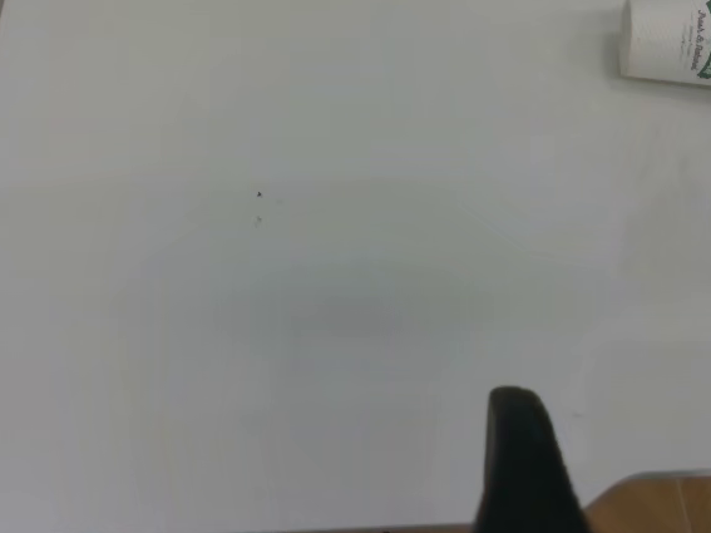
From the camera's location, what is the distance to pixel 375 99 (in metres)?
0.590

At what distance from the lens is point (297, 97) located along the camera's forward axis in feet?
1.944

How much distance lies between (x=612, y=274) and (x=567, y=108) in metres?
0.140

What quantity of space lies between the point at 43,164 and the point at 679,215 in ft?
1.500

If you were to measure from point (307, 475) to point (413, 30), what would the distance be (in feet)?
1.178

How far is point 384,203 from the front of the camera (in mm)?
549

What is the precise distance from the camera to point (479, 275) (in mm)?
521

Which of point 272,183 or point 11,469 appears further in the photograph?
point 272,183

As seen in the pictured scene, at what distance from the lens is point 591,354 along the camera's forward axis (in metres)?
0.493

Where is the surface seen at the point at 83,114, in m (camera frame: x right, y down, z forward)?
(-0.205, -0.115, 0.591)

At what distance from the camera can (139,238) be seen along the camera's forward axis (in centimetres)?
54.3

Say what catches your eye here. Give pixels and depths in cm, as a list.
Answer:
- cup (702, 43): 53.1 cm
- wooden floor (696, 517): 120.5 cm

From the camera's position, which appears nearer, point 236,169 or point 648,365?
point 648,365

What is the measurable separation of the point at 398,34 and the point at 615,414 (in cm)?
33.7

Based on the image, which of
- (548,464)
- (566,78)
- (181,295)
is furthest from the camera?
(566,78)

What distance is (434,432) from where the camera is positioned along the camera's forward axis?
0.475 m

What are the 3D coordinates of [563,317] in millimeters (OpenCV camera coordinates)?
(138, 34, 506)

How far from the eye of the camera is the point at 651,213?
0.537 meters
